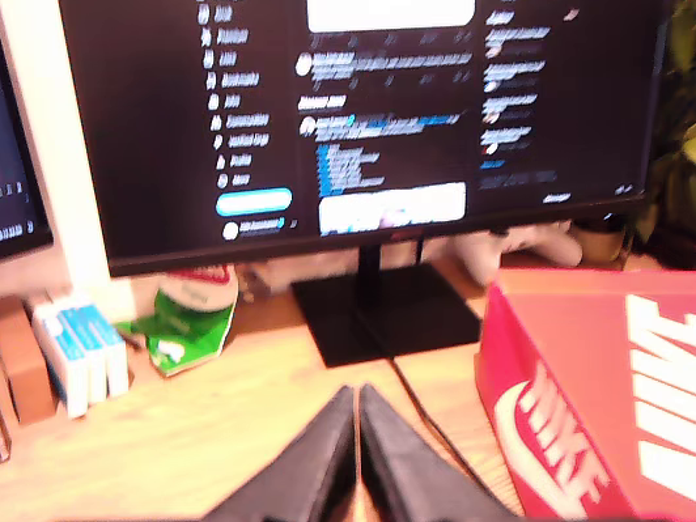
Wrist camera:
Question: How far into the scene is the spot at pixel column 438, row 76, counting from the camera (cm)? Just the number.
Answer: 53.6

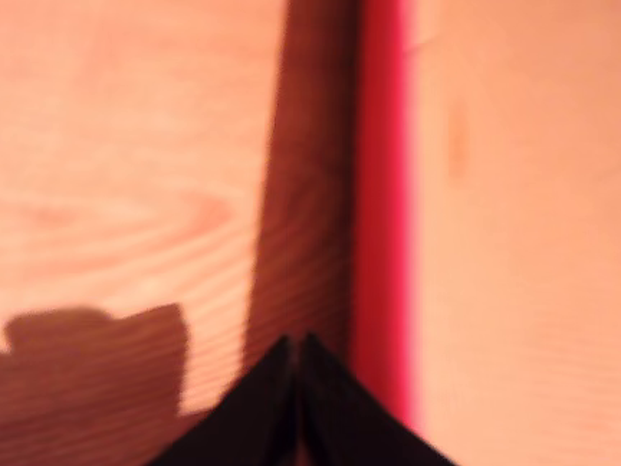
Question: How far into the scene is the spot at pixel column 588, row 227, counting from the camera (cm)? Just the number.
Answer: 26.3

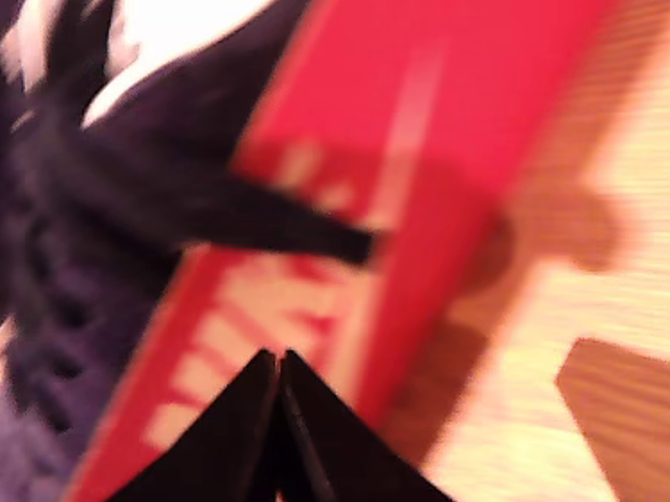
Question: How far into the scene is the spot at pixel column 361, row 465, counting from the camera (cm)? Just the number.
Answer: 9.4

